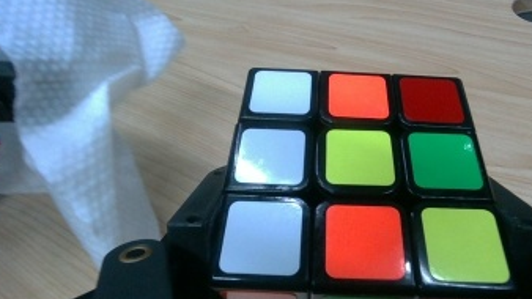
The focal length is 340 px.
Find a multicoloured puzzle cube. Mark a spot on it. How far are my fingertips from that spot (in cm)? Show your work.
Where the fingertips would meet: at (336, 199), depth: about 11.2 cm
Multicoloured puzzle cube: at (354, 180), depth: about 6.3 cm
Ahead = object depth - fingertip depth = 6.3 - 11.2 = -4.9 cm
Right of the fingertips: about 0.0 cm
Down from the fingertips: about -0.7 cm
Distance = sqrt(ahead^2 + right^2 + down^2) = sqrt((-4.9)^2 + 0.0^2 + (-0.7)^2) = 4.9 cm
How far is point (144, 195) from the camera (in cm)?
19.1
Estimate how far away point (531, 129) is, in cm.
20.5
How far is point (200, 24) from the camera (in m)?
0.339
